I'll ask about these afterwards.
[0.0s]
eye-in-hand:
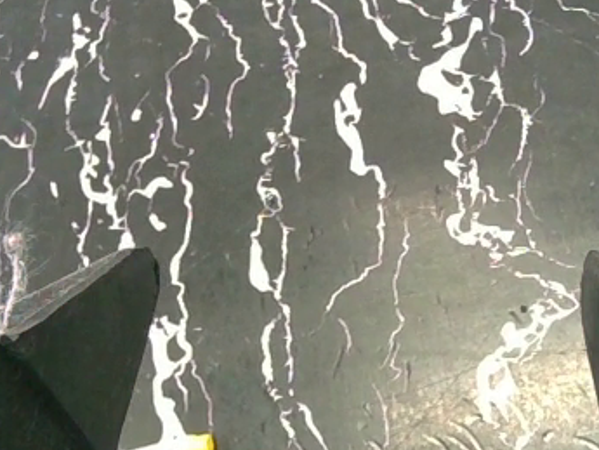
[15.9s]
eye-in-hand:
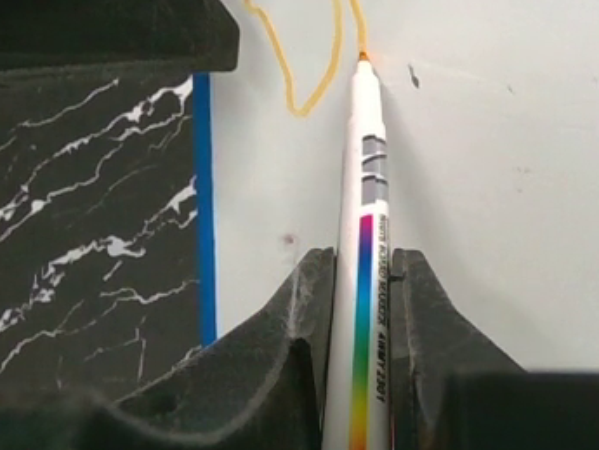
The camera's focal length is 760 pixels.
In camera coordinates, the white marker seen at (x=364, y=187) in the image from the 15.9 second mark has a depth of 15.1 cm.
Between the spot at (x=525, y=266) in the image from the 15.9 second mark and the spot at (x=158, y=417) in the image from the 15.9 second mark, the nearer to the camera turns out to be the spot at (x=158, y=417) in the image from the 15.9 second mark.
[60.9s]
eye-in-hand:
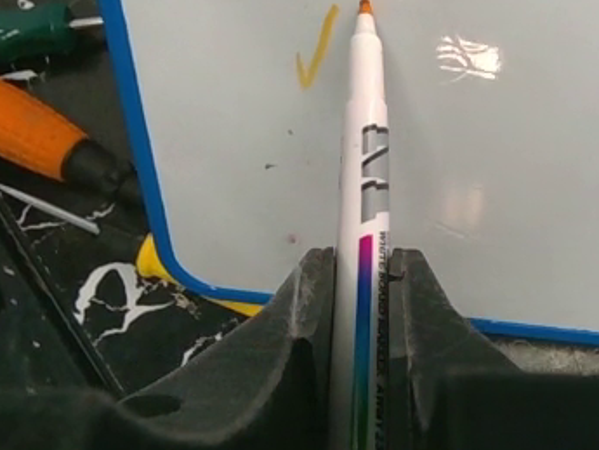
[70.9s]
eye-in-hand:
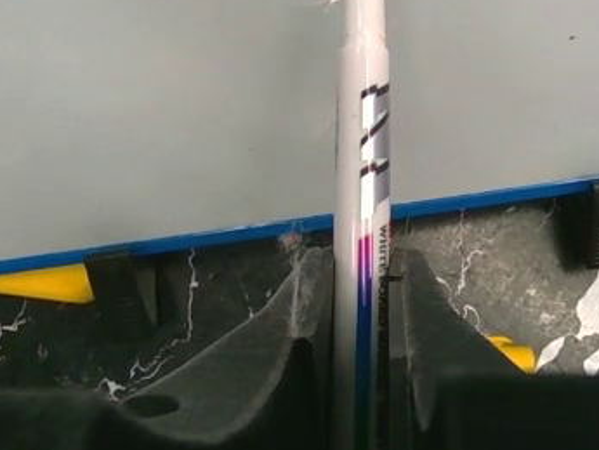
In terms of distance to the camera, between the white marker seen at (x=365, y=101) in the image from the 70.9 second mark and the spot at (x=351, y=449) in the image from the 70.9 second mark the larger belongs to the white marker seen at (x=365, y=101) in the image from the 70.9 second mark.
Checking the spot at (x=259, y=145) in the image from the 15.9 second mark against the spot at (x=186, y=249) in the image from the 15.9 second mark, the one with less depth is the spot at (x=259, y=145) in the image from the 15.9 second mark.
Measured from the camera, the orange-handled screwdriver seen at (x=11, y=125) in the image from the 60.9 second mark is 29.6 cm away.
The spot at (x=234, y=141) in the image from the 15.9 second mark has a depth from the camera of 22.9 cm.
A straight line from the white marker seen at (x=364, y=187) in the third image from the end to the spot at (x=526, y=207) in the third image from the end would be 5.8 cm long.
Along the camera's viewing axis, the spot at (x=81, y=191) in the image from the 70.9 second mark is 22.0 cm out.
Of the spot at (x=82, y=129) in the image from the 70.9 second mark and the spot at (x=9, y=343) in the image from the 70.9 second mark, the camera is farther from the spot at (x=9, y=343) in the image from the 70.9 second mark.
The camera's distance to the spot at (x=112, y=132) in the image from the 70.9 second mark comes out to 20.4 cm.
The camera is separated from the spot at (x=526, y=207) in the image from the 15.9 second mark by 18.7 cm.
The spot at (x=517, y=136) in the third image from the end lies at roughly 18.4 cm from the camera.
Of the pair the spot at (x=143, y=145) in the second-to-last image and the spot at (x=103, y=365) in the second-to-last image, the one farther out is the spot at (x=103, y=365) in the second-to-last image.
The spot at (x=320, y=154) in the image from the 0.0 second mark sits 38.3 cm from the camera.
